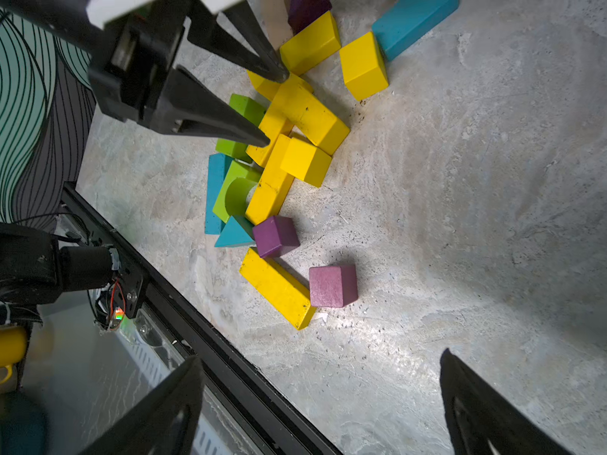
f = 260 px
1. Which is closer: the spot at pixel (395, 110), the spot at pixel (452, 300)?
It's the spot at pixel (452, 300).
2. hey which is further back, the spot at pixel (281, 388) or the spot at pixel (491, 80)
That would be the spot at pixel (281, 388).
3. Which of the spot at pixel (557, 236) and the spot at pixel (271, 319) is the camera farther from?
Looks like the spot at pixel (271, 319).
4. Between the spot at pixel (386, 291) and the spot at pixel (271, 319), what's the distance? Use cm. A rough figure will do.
approx 12 cm
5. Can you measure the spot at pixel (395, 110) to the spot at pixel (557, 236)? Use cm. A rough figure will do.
It's about 14 cm.
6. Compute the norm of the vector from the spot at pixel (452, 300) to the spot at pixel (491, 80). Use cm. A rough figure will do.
It comes to 15 cm.
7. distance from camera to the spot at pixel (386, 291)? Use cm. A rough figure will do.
I'd estimate 21 cm.
